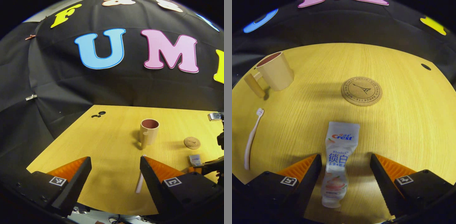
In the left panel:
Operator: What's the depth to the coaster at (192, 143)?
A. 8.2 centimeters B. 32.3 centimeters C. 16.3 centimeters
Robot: B.
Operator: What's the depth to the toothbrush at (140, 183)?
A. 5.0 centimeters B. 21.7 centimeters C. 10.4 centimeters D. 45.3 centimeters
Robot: B.
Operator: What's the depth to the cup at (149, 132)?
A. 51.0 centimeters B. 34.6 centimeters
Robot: B.
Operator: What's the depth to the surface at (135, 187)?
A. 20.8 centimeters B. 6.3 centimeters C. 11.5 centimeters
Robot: A.
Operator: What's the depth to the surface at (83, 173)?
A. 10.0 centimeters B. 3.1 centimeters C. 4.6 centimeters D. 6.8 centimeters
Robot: A.
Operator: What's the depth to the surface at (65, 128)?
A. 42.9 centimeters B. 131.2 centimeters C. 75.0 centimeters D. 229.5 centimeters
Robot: C.
